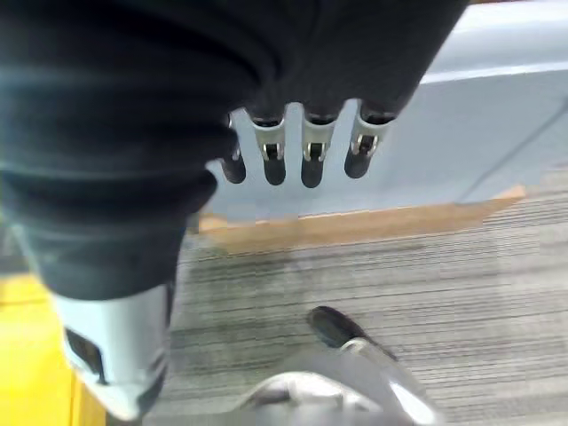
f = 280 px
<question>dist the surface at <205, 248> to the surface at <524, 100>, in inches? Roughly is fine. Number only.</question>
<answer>23</answer>
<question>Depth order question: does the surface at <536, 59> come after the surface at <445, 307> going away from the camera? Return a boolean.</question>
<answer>False</answer>
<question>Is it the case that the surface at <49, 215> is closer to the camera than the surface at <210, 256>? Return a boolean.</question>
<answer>True</answer>
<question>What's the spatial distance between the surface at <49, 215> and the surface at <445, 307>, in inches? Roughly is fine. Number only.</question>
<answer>26</answer>
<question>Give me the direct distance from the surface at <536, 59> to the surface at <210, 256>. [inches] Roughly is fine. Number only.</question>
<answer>24</answer>
